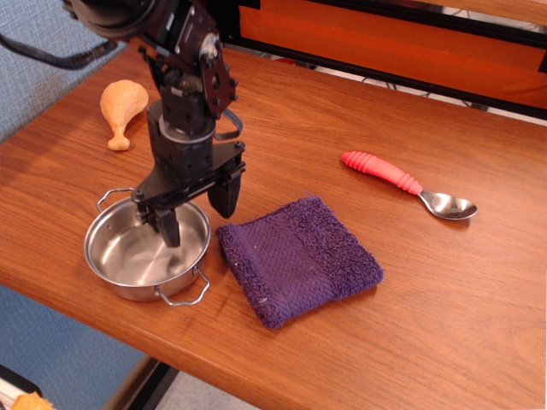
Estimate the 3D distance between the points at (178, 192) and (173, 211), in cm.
1.9
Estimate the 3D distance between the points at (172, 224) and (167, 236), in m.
0.01
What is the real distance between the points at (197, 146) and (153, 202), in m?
0.06
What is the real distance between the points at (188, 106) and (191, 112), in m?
0.005
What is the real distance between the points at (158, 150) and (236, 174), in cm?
6.5
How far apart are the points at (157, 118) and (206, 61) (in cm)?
7.6
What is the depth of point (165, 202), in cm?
39.3
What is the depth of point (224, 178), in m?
0.42
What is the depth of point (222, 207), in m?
0.45
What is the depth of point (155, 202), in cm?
38.8
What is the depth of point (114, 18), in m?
0.24
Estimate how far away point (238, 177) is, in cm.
42.5
